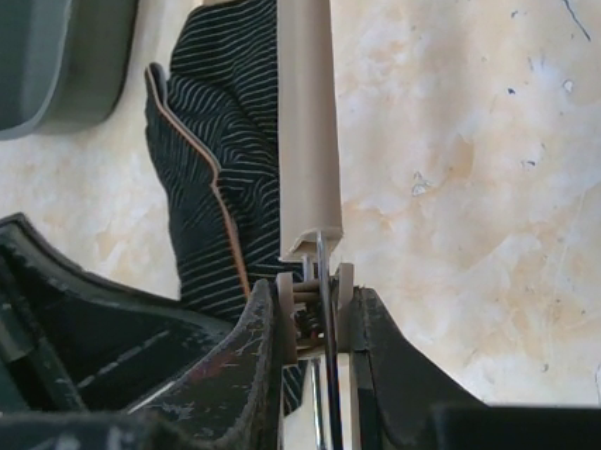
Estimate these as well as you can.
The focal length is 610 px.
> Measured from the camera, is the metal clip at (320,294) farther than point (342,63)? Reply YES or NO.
NO
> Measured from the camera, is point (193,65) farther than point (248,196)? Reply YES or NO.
YES
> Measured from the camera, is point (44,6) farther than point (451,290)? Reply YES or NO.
YES
